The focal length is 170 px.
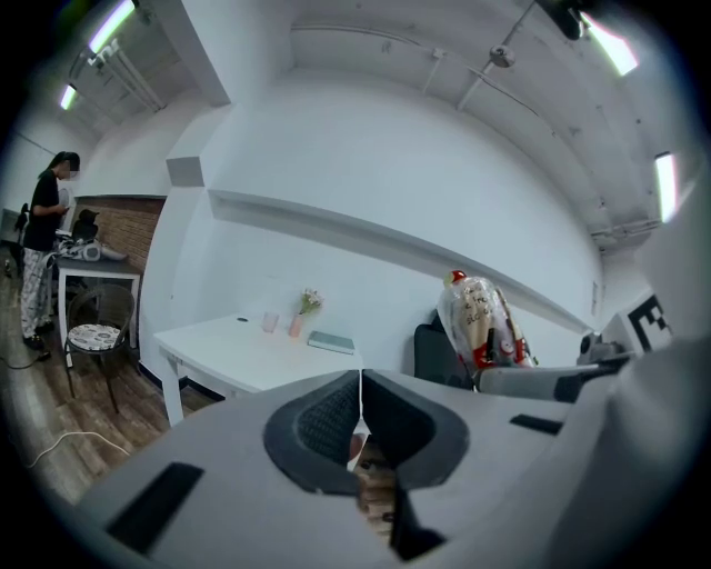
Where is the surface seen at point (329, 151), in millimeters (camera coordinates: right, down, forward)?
(-165, -819, 869)

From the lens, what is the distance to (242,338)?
0.636 metres

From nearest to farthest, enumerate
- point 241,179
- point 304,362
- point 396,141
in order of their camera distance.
point 304,362 < point 241,179 < point 396,141

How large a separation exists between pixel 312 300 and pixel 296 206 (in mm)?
555

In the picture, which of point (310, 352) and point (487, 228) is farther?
point (487, 228)

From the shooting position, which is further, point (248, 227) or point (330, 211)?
point (248, 227)

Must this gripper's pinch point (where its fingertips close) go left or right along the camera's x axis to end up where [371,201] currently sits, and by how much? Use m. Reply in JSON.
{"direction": "right", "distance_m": 0.079}

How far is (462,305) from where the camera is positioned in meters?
0.150

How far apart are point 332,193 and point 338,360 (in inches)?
34.29

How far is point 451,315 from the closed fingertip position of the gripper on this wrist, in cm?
10.7

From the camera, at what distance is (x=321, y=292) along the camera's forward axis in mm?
998

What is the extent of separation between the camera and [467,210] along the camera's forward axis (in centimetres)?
94.3

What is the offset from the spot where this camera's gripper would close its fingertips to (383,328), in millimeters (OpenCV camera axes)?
(166, 226, 915)

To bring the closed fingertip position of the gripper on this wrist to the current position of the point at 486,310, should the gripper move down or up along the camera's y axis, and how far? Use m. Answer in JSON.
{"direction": "up", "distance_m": 0.027}

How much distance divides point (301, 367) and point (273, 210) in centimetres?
95.9

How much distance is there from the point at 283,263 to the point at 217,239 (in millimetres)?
550

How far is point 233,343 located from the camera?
0.558m

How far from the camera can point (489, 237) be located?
957mm

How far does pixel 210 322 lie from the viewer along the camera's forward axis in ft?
2.129

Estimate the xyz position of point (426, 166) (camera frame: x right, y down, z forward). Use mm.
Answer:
(461, -780, 924)

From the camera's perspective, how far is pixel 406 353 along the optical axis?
1.034 meters

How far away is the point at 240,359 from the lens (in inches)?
18.85

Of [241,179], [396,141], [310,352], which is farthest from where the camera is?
[396,141]

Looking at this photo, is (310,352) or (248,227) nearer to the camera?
(310,352)

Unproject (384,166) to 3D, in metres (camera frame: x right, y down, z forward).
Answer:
(0.177, -0.726, 0.897)

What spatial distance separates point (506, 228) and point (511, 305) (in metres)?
0.665

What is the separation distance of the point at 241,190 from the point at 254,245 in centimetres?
35.0
